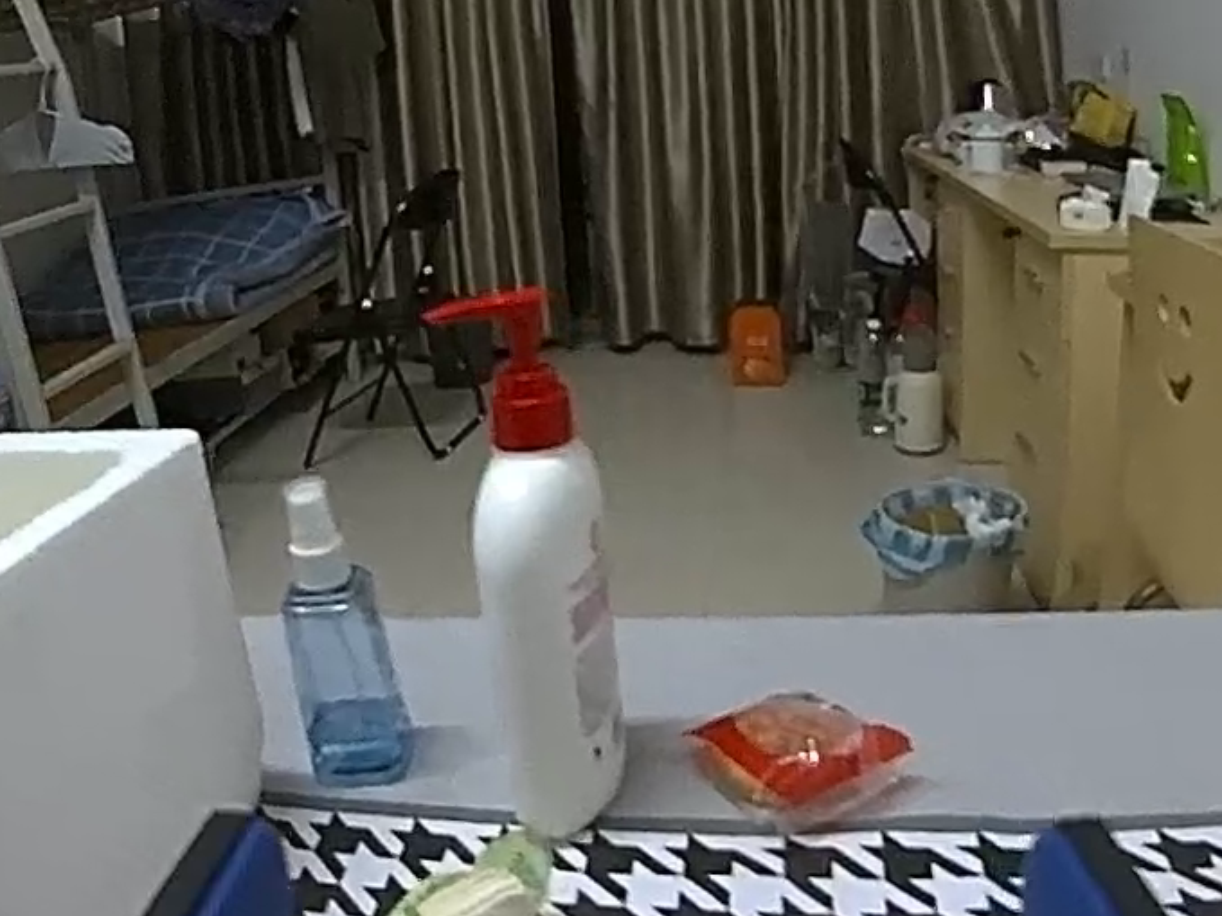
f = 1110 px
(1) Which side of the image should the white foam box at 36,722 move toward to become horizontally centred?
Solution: right
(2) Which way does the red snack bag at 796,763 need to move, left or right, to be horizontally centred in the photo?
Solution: left
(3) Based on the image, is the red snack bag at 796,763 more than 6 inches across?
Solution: No
